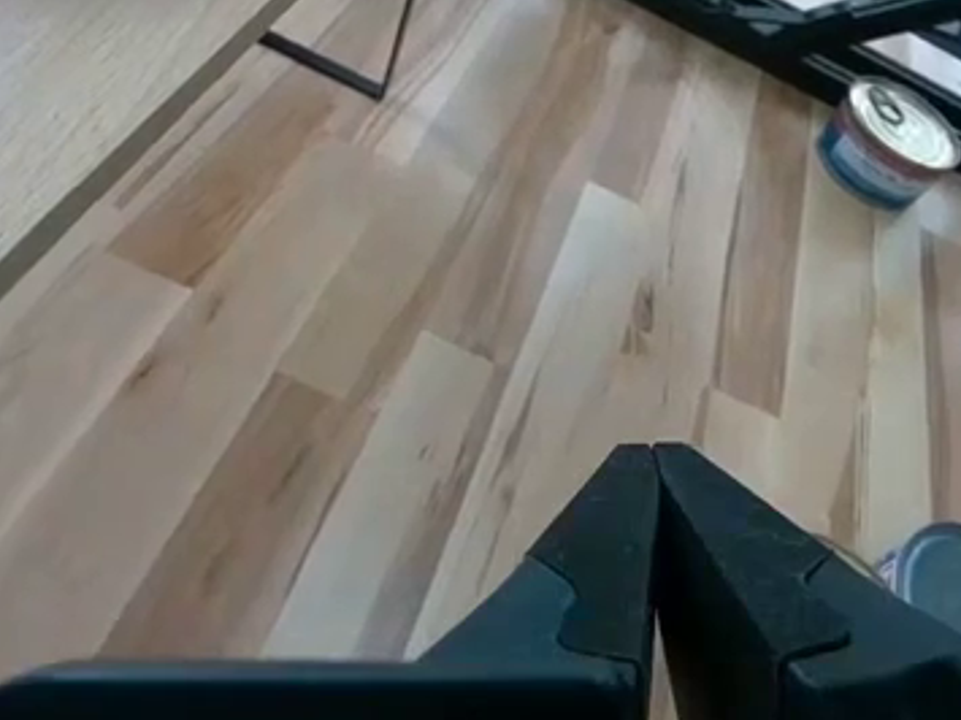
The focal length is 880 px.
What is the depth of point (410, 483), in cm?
34.3
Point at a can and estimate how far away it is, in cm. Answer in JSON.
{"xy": [889, 142], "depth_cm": 56.5}
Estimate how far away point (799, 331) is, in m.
0.484
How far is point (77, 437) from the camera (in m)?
0.304
